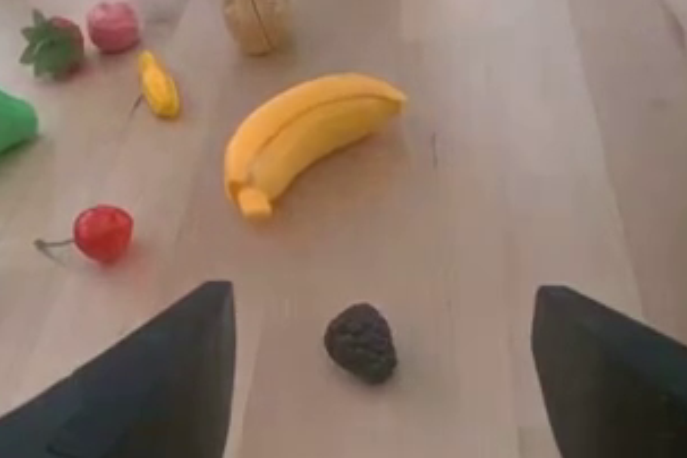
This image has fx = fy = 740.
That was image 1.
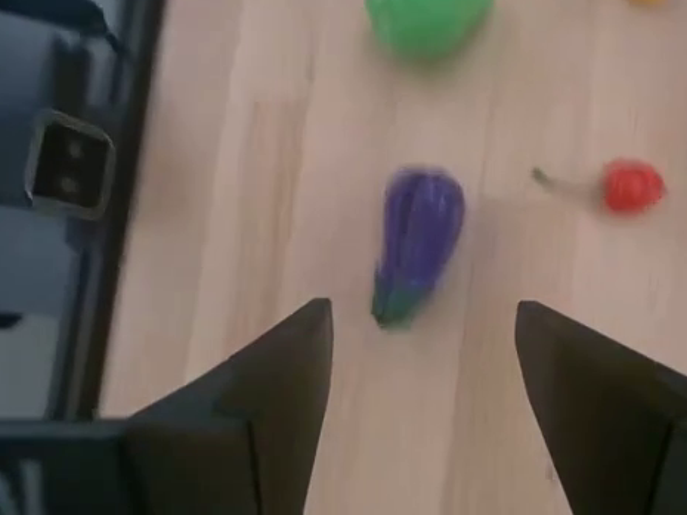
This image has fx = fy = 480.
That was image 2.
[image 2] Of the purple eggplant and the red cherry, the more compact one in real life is the red cherry.
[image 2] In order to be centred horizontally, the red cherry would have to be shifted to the left.
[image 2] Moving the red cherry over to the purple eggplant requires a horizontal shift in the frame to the left.
